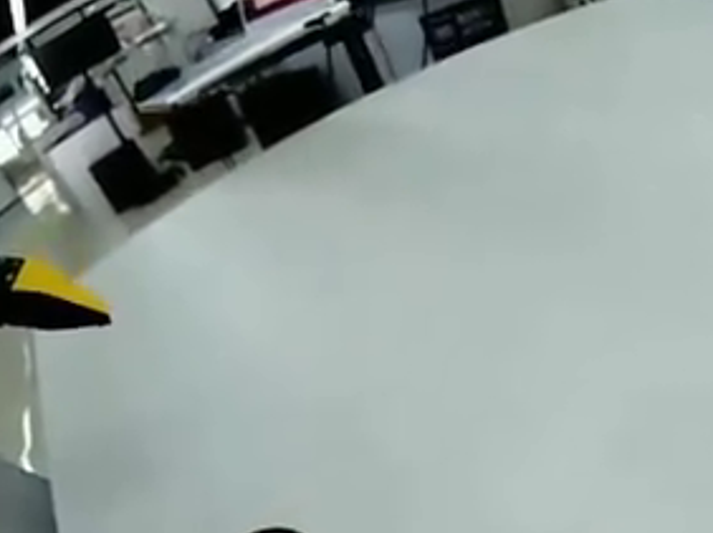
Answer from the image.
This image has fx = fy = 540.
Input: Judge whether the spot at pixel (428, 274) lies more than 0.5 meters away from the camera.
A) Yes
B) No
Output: B
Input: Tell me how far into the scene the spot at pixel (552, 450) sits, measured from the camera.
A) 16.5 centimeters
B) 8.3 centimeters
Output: A
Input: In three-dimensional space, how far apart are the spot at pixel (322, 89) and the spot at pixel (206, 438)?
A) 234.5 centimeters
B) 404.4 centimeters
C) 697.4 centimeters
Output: A
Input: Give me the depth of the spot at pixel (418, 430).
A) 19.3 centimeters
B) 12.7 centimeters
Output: A
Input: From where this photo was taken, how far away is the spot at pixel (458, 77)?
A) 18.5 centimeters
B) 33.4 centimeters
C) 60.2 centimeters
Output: C
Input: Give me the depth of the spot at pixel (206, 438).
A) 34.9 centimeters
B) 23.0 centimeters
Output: B
